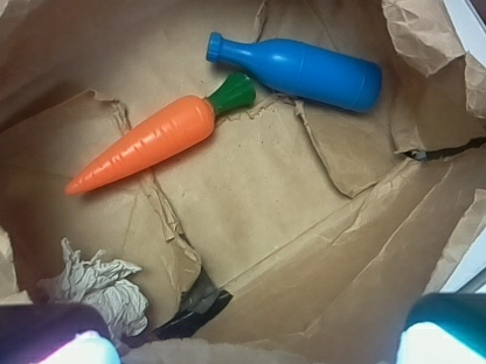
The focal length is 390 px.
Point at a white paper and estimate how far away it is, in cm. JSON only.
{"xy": [103, 288], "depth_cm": 20.2}
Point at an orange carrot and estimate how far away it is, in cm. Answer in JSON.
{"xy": [144, 144], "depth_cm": 22.1}
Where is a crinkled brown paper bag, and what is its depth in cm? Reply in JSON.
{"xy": [441, 202], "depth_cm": 17.0}
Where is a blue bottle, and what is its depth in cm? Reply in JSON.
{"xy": [300, 69], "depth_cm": 23.4}
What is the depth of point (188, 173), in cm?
24.8
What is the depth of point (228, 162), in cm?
25.4
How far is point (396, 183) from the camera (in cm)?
24.9
